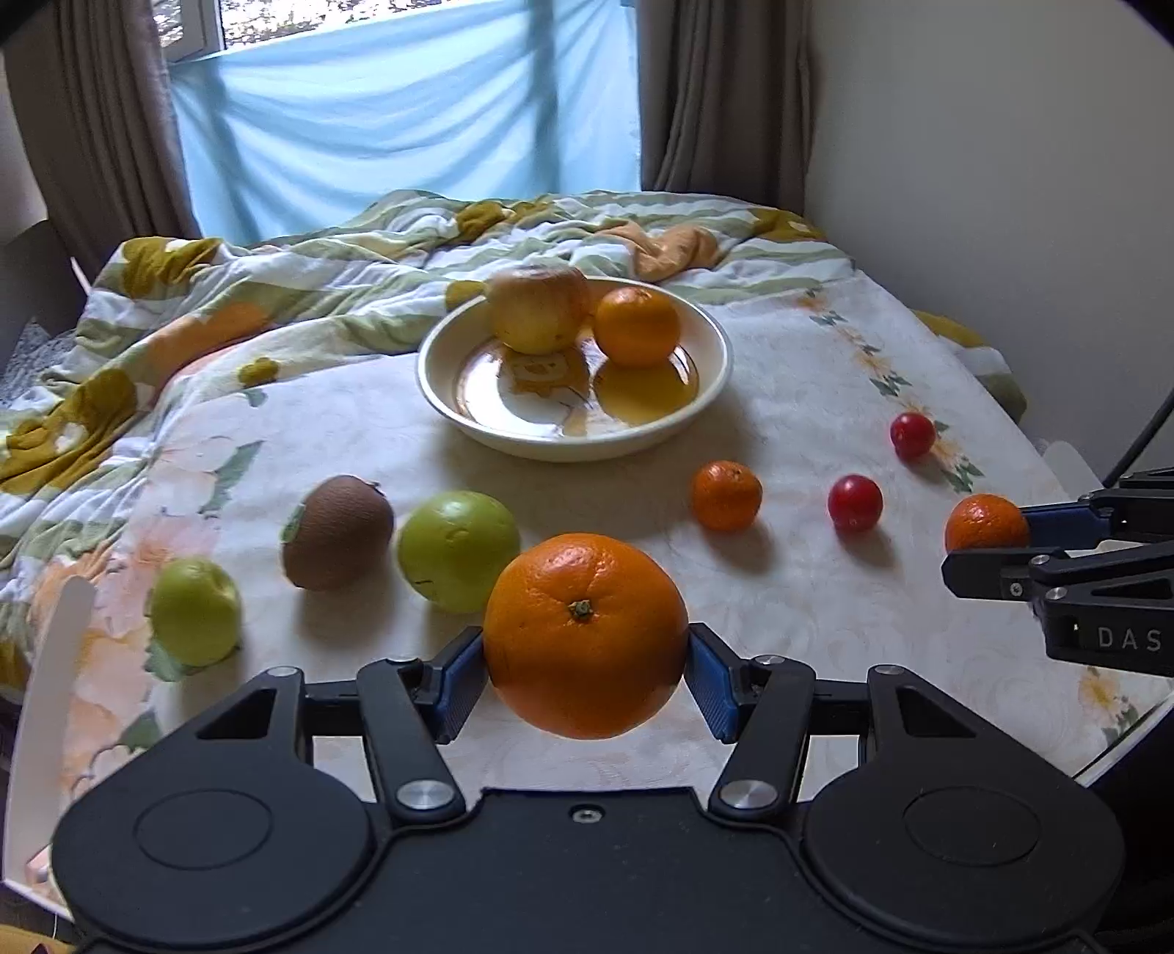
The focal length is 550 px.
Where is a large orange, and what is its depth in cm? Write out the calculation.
Position in the image: (585, 621)
Edges: (488, 604), (682, 669)
Size in the image = sqrt((682 - 488)**2 + (669 - 604)**2) = 205 px
Physical size ~ 5.0 cm
Distance = focal length * physical size / size in the image = 550 * 5.0 / 205 = 13.4 cm
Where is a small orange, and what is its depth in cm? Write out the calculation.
Position in the image: (637, 326)
Edges: (593, 326), (679, 326)
Size in the image = 679 - 593 = 86 px
Physical size ~ 5.5 cm
Distance = focal length * physical size / size in the image = 550 * 5.5 / 86 = 35.2 cm
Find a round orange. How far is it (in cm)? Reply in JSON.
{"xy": [984, 518], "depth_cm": 16.4}
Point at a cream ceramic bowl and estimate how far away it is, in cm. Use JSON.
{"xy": [462, 332], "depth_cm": 36.3}
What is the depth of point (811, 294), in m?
0.442
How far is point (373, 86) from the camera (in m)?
1.029
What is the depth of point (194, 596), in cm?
19.9
